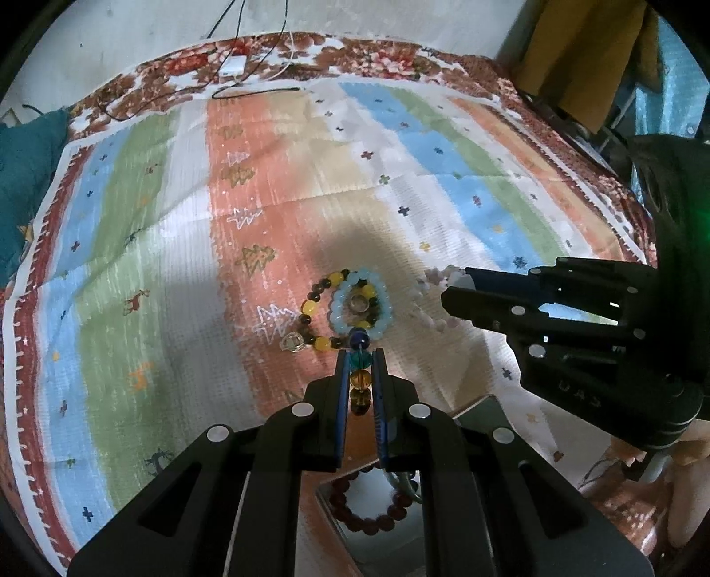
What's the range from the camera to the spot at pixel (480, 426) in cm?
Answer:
15.8
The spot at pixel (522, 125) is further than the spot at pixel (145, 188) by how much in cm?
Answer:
43.3
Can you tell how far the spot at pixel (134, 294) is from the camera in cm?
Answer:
21.4
